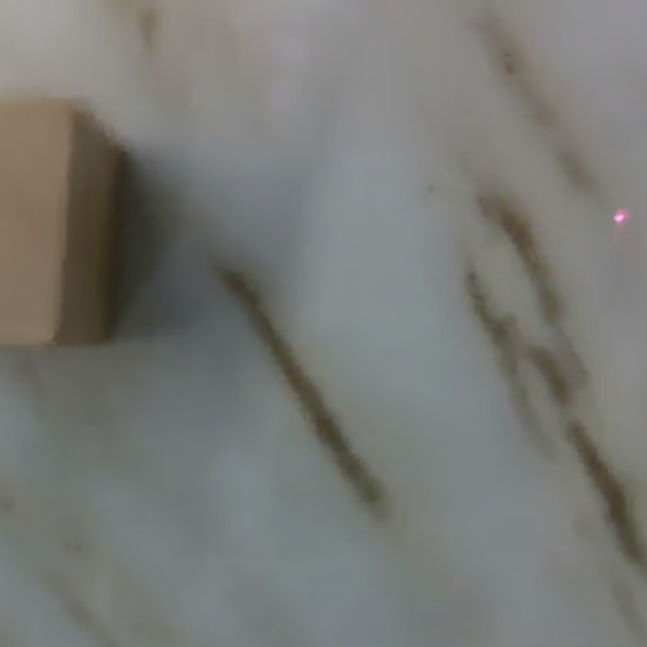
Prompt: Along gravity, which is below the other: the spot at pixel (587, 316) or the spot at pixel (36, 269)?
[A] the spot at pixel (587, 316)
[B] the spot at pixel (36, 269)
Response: A

